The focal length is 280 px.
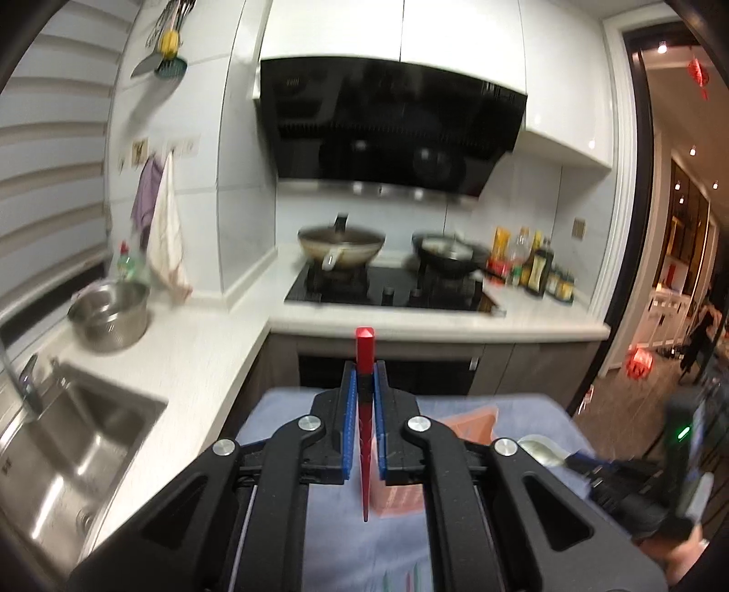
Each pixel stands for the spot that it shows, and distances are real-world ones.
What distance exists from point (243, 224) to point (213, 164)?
281mm

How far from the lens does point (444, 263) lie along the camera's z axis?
977mm

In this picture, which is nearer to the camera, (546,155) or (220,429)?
(220,429)

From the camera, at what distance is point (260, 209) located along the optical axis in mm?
1016

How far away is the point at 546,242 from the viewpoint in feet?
3.42

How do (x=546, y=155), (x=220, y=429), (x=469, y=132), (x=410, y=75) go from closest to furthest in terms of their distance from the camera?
(x=220, y=429)
(x=410, y=75)
(x=469, y=132)
(x=546, y=155)

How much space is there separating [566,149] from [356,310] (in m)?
1.06

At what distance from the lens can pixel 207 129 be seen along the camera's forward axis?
1.847 feet

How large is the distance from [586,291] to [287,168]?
4.772ft

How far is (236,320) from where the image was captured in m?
0.73

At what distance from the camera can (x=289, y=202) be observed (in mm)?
1213

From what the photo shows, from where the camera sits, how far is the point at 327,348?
2.716 ft

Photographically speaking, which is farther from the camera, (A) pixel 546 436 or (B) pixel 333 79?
(B) pixel 333 79

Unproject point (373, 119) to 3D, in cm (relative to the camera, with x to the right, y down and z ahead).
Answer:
(3.1, -59.1, 80.4)

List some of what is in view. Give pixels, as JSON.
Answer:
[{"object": "red chopstick", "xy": [365, 351]}]

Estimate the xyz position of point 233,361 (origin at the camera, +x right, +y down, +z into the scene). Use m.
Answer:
(-0.293, 0.148, 0.570)

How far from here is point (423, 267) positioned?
1.15m

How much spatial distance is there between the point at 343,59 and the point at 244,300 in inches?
32.99
